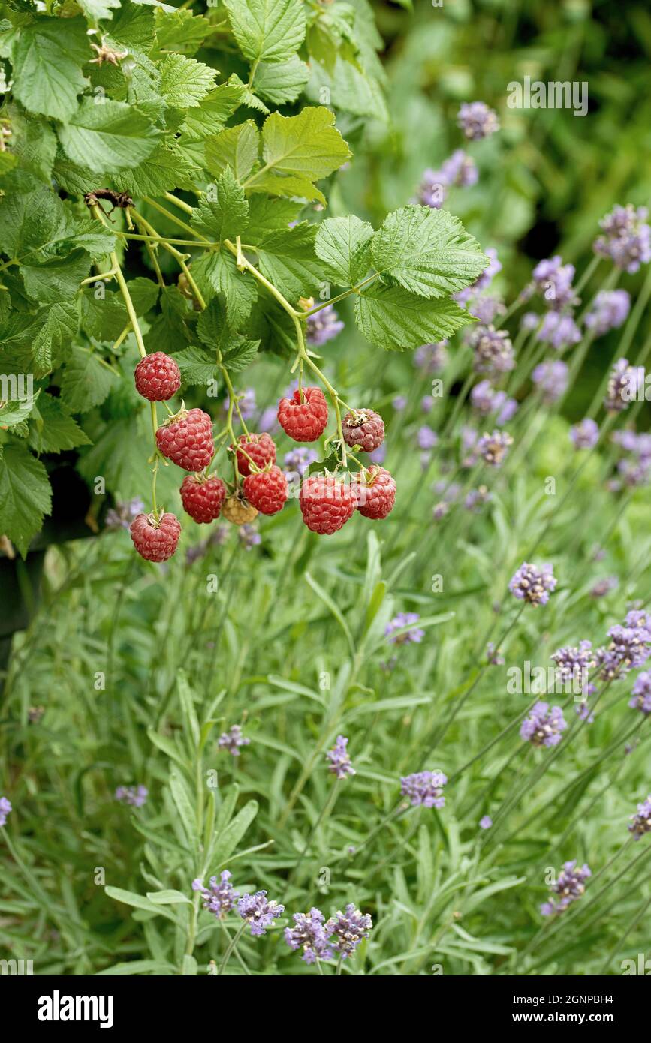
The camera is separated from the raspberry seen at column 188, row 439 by 56.9cm.
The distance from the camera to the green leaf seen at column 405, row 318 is 57.9cm.
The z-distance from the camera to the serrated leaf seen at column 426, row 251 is 57.4cm.
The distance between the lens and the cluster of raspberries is 58.9cm.
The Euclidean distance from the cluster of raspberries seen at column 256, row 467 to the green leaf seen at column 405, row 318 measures 7.6cm.
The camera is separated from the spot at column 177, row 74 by 59.1cm.
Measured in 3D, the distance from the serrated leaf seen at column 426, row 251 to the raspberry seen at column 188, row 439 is 10.8cm.
